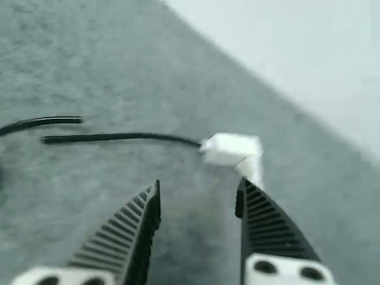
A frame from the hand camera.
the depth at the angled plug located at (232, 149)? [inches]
Roughly 8.3 in.

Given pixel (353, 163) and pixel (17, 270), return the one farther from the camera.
Pixel (353, 163), it's more distant.

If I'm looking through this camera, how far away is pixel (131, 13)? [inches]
Maybe 10.0 in.

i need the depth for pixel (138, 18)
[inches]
About 10.1 in from the camera.

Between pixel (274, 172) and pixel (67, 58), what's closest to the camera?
Pixel (67, 58) is nearer the lens.

